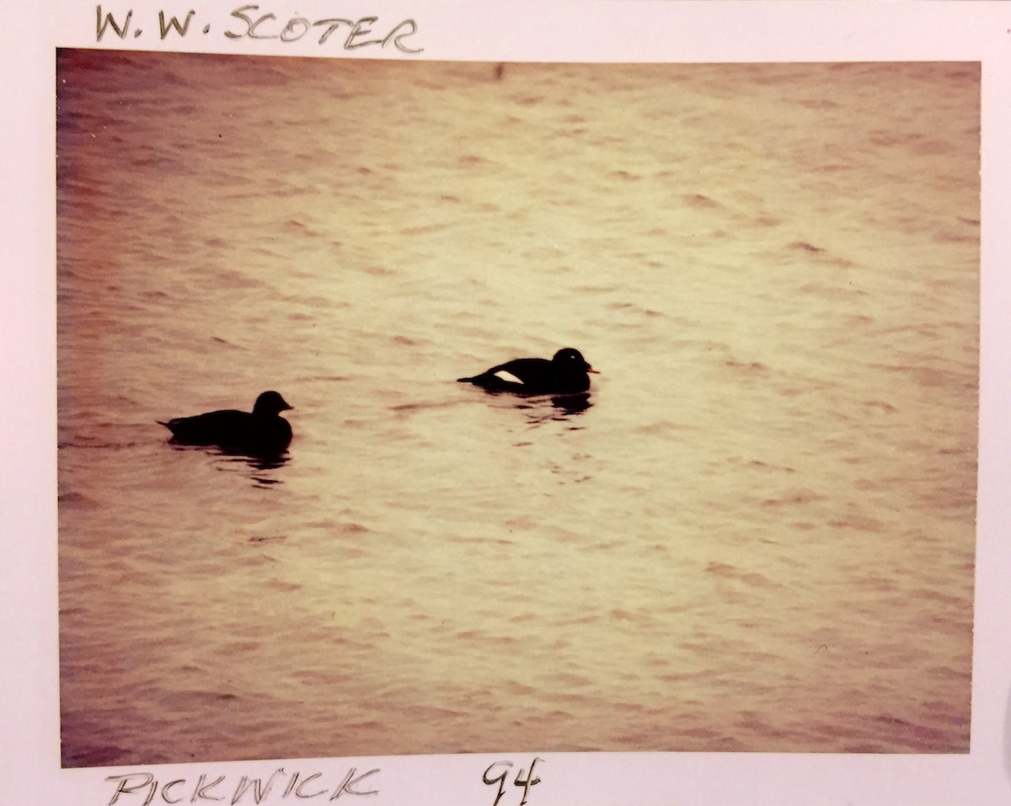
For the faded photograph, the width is 9 cm.
